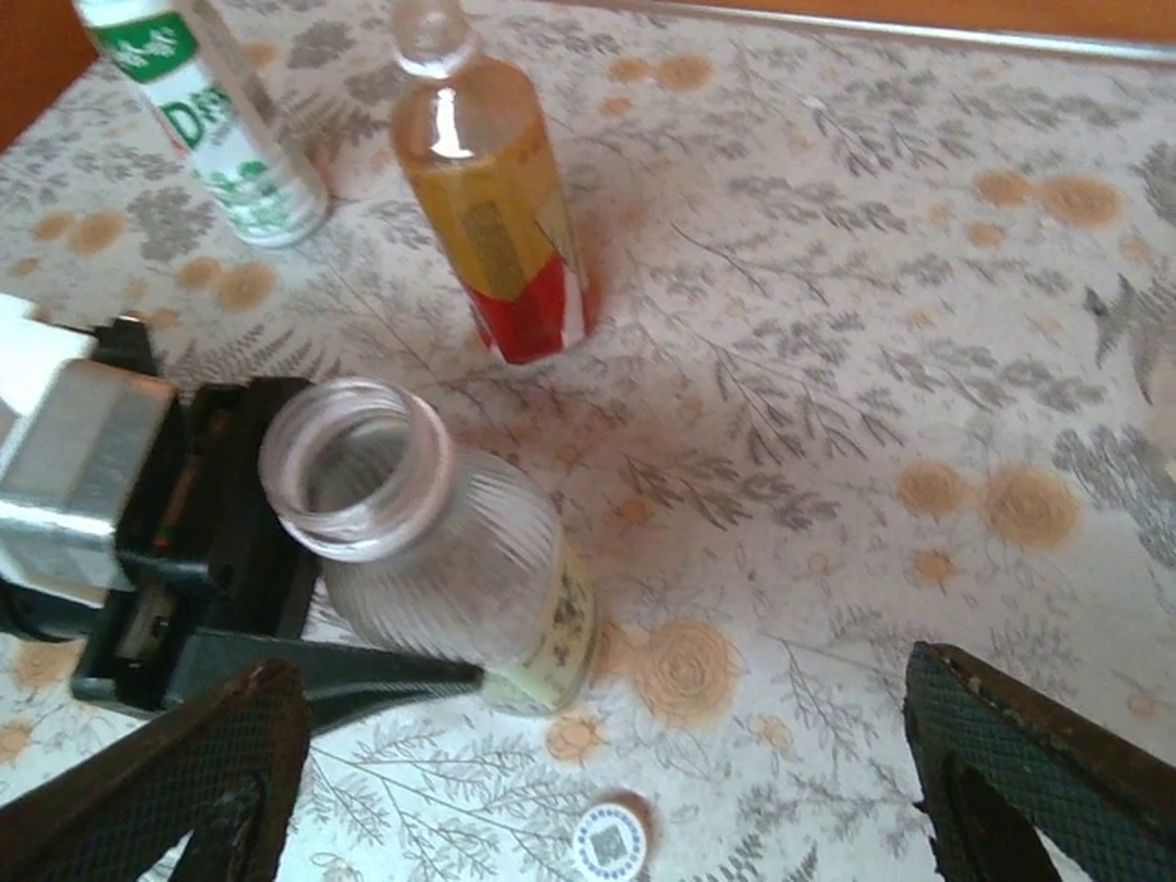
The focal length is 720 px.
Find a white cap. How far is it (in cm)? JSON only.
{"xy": [605, 842], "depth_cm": 27.3}
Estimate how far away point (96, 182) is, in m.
0.53
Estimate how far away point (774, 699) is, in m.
0.30
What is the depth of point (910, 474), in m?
0.34
